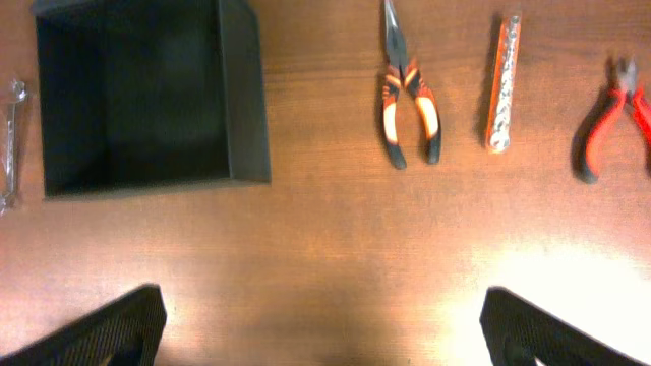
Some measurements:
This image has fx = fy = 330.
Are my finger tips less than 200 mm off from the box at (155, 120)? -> Nope
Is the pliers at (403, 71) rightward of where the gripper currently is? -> Yep
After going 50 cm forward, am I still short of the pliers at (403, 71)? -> Nope
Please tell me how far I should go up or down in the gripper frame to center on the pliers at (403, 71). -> Up: 35 mm
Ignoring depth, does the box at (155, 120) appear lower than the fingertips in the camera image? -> Nope
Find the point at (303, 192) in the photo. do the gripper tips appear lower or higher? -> Lower
